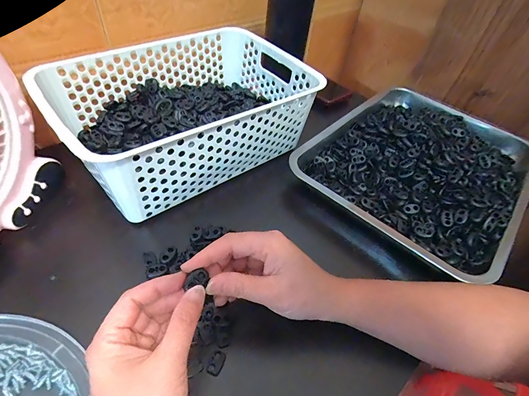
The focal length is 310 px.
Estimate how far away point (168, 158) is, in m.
0.366
